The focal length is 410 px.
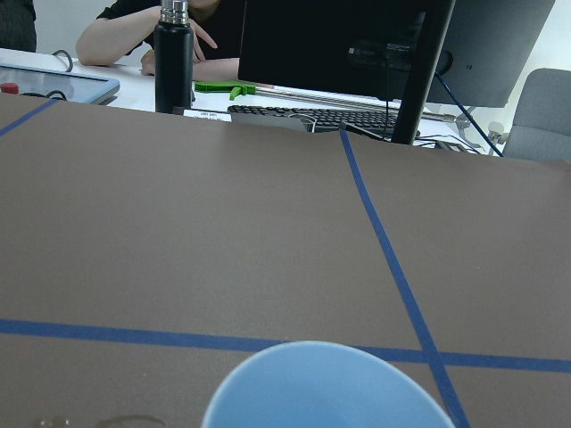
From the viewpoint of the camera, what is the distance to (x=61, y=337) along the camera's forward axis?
9.02 inches

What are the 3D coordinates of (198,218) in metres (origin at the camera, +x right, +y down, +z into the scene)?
(-0.075, 0.005, 0.353)

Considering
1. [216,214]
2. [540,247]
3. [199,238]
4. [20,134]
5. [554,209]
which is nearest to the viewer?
[199,238]

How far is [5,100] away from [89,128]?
5.48 inches

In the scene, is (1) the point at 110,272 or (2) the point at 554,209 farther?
(2) the point at 554,209

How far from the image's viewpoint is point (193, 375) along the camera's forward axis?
22.1cm

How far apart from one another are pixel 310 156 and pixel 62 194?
0.276 metres

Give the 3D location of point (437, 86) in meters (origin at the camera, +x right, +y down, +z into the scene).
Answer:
(0.266, -0.222, 0.720)

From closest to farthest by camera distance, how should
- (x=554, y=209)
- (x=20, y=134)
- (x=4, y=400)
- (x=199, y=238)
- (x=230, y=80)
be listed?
(x=4, y=400) < (x=199, y=238) < (x=20, y=134) < (x=554, y=209) < (x=230, y=80)

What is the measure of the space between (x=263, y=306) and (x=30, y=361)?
134 mm

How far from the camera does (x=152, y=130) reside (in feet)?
1.676

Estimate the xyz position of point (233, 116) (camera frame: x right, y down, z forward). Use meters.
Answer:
(-0.090, -0.166, 0.710)

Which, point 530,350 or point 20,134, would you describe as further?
point 20,134

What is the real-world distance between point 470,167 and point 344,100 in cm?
58.9

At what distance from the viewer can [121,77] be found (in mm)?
1067

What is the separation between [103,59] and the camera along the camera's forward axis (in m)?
1.090

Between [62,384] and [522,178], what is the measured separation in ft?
1.862

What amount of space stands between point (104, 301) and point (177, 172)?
0.192 meters

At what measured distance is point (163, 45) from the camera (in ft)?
2.413

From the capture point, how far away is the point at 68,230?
0.313 metres

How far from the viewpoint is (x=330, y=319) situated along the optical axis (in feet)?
0.894

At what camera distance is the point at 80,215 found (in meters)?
0.333

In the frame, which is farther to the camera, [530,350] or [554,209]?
[554,209]
